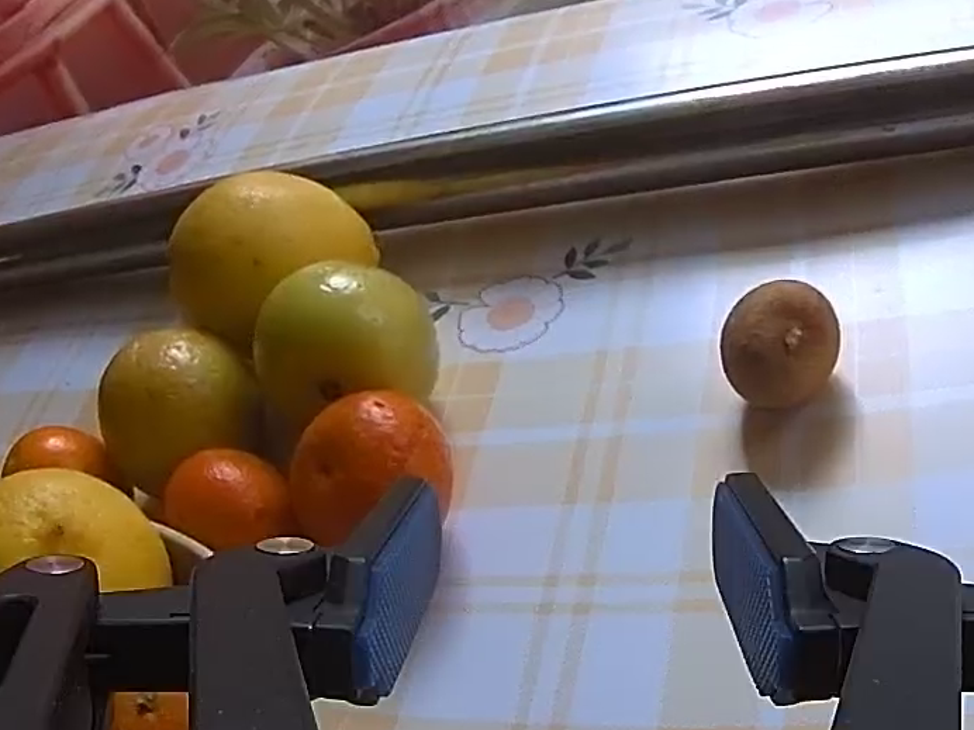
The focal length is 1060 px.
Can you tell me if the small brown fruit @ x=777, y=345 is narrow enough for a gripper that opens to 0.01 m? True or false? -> false
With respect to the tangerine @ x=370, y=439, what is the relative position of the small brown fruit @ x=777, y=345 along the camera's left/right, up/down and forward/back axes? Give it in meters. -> 0.088 m right, 0.021 m up, 0.001 m forward
